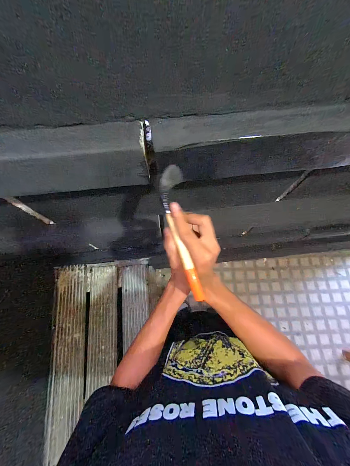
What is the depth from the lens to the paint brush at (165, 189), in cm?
25.3
